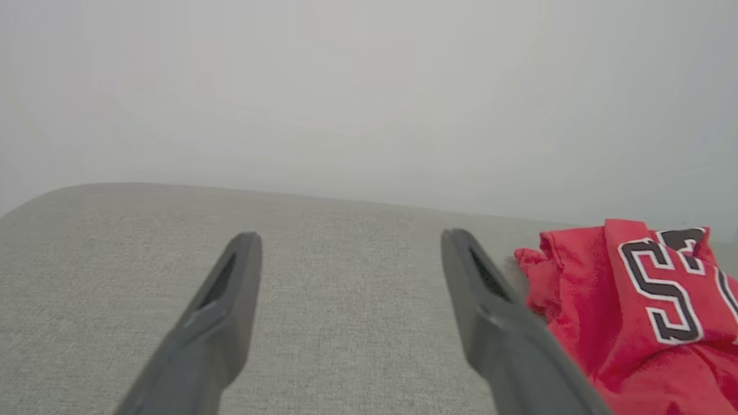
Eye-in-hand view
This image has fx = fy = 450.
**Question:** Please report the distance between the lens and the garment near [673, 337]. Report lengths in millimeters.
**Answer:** 246 mm

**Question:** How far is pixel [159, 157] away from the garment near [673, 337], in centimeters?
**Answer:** 65.0 cm

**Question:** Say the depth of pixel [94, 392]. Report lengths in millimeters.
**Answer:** 250 mm

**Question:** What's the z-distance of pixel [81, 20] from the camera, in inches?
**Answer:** 22.7 in

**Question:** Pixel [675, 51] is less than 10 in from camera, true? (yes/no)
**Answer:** no

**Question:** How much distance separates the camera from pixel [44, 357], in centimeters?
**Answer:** 26.8 cm

